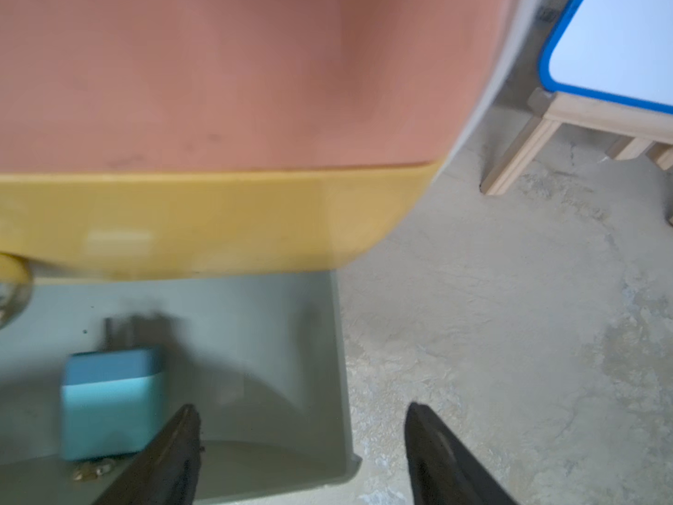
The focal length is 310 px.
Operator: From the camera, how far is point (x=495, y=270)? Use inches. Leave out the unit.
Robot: 10.5
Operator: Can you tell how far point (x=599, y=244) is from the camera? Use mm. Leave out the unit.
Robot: 296
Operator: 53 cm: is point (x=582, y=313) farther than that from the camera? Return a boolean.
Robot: false
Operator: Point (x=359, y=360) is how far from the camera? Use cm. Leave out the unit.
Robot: 22.6
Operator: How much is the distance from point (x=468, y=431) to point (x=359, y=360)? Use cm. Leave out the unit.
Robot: 8.9
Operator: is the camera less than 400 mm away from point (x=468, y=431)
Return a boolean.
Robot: true
